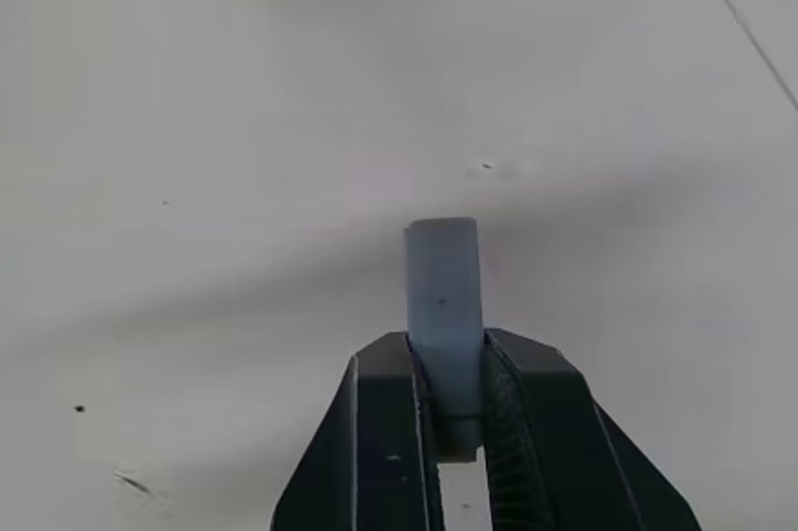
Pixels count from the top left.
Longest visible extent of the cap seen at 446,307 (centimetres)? about 3.2 centimetres
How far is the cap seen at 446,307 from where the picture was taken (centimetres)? about 9.3 centimetres
